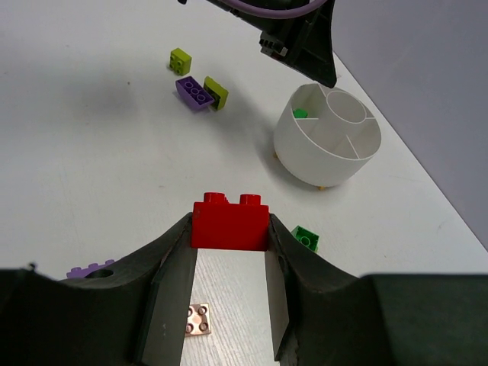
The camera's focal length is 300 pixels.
- Sweeping a ruler's edge top-to-bottom across the picture, which object does it meet first, the green lego near (180, 60) or the red lego near (223, 225)?
(a) the red lego
(b) the green lego
- b
- Once the picture is rotated 180 degrees, which would have the smaller top-origin y pixel value, the green brick near (219, 93) or the red lego near (223, 225)?
(a) the green brick
(b) the red lego
- b
